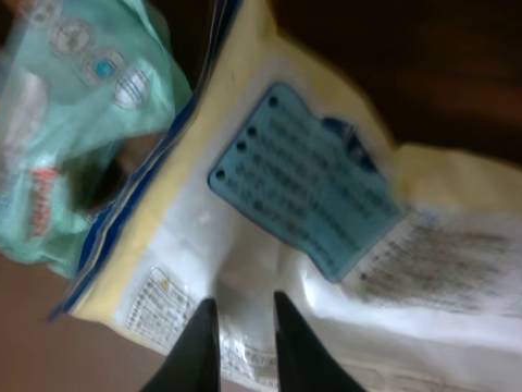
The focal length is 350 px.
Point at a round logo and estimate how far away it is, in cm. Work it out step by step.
Location: (71, 36)
Edge pixels: (51, 37), (92, 37)
Size in the image = 92 - 51 = 41 px
True size ≈ 1.3 cm
Depth = focal length × true size / size in the image = 350 × 1.3 / 41 = 11.1 cm
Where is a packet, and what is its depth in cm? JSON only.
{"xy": [417, 243], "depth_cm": 12.6}
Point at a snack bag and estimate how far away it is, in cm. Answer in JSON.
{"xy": [96, 86], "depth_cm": 10.9}
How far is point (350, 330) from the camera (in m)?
0.140
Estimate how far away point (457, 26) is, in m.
0.121
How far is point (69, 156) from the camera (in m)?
0.119
